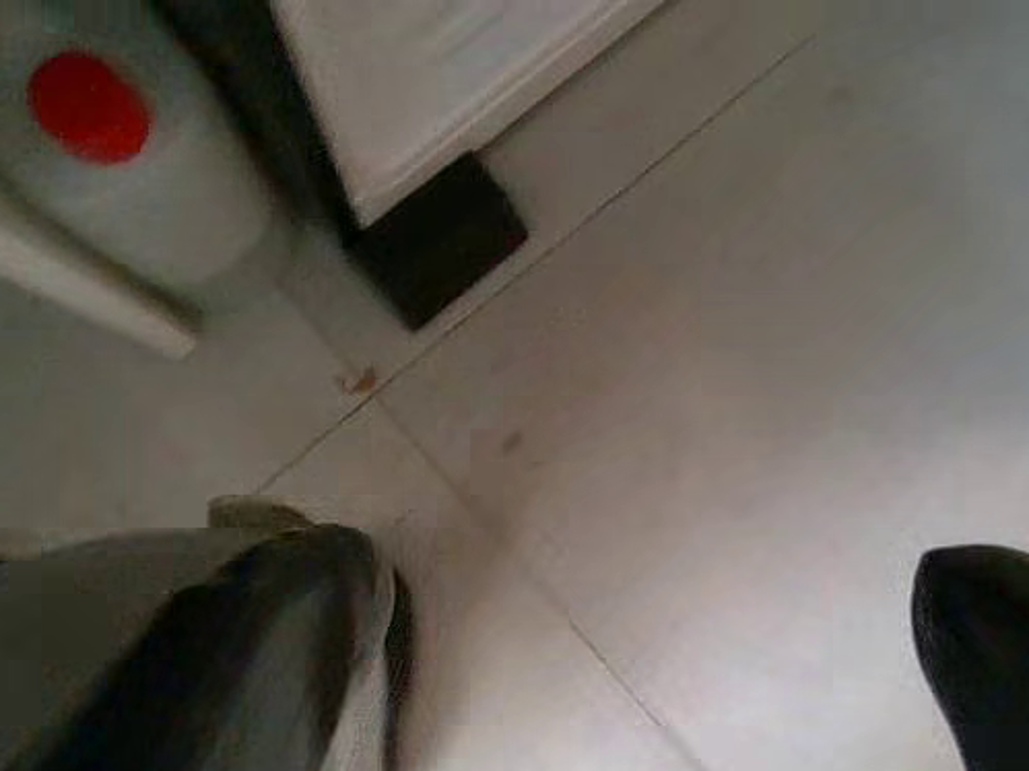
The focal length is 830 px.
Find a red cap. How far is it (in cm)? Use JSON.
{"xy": [97, 126], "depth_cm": 35.0}
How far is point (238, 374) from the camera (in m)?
0.58
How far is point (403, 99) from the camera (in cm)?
49.4
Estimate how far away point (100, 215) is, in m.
0.41
